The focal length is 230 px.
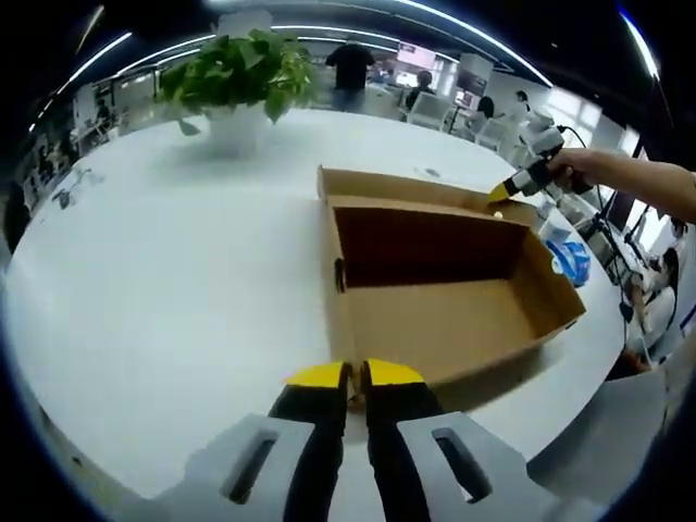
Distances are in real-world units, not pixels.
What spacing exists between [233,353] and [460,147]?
1.05 metres

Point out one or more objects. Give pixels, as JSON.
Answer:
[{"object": "bare forearm", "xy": [642, 183]}]

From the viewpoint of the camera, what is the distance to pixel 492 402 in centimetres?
17.7

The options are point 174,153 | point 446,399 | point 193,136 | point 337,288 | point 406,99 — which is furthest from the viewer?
point 406,99

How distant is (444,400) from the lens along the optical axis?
17.8 cm

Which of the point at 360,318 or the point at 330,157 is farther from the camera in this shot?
the point at 330,157

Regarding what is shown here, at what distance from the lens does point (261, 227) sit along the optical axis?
0.957 feet

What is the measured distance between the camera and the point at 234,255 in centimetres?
25.2

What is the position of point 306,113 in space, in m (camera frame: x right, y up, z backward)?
(-0.203, 0.587, -0.777)

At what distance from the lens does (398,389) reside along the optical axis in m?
0.08

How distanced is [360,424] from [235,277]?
0.20 meters

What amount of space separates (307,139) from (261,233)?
1.283 ft

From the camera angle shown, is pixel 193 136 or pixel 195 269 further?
pixel 193 136

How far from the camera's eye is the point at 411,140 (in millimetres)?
715

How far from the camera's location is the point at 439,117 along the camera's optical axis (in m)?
2.28

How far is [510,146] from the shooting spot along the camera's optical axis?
9.271ft

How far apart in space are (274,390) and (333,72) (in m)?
3.27

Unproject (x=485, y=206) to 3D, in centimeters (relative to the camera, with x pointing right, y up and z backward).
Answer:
(23.2, 9.6, -36.0)
